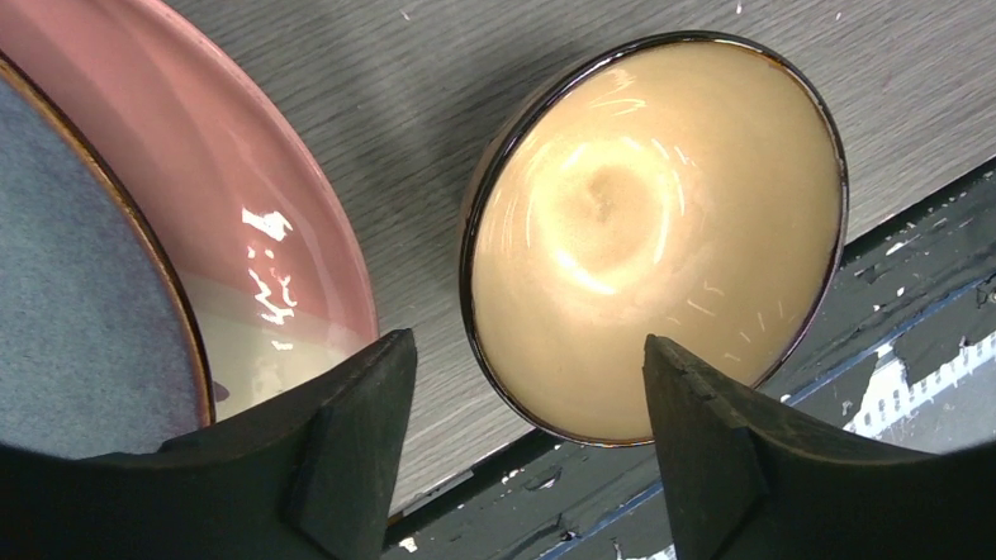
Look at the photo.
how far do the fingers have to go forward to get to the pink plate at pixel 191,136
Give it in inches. 0.9 inches.
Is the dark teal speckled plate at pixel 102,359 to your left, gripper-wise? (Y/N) Y.
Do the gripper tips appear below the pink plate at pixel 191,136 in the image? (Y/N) Y.
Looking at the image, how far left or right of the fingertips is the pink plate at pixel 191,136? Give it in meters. Left: 0.076 meters.
